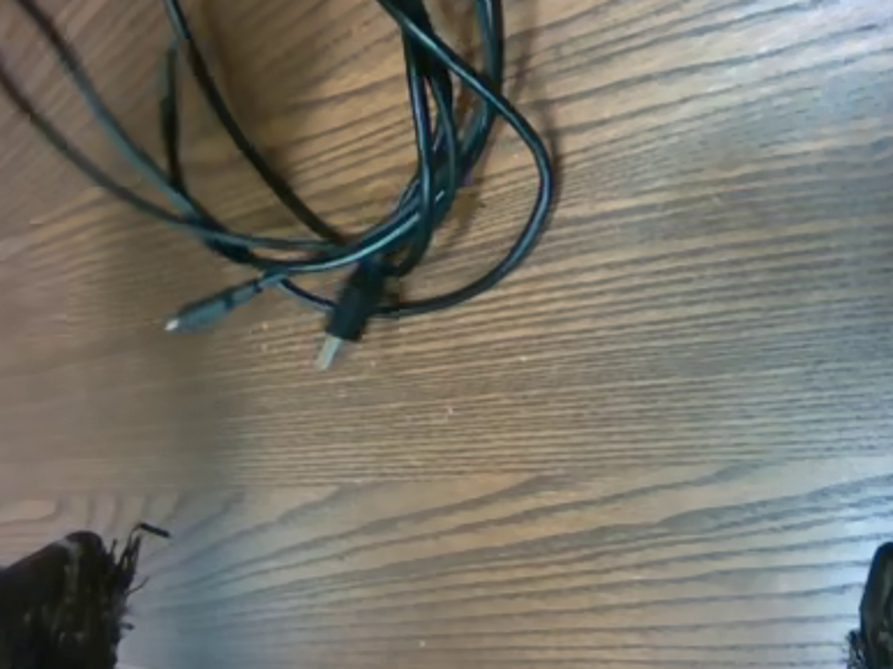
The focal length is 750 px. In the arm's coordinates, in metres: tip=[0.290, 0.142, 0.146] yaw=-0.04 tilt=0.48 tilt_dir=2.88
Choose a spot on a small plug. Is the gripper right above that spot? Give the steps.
Small plug: pixel (358, 298)
Spot straight below the gripper: (740, 273)
Offset right in the picture ≈ -0.140 m
Offset up in the picture ≈ -0.029 m
Picture right, in the arm's axes = (cos(yaw), sin(yaw)) = (cos(-0.04), sin(-0.04)) = (0.999, -0.040)
Picture up, in the arm's axes = (-sin(yaw), cos(yaw)) = (0.040, 0.999)
Move = offset right · picture right + offset up · picture up = -0.140 · (0.999, -0.040) + (-0.029) · (0.040, 0.999) = (-0.141, -0.023) m
Target = tip + move = (0.290, 0.142) + (-0.141, -0.023) = (0.149, 0.119) m
Distance to move = √((-0.141)² + (-0.023)²) = 0.143 m
Lined up (within 0.02 m)? 0.143 ≥ 0.02, so no
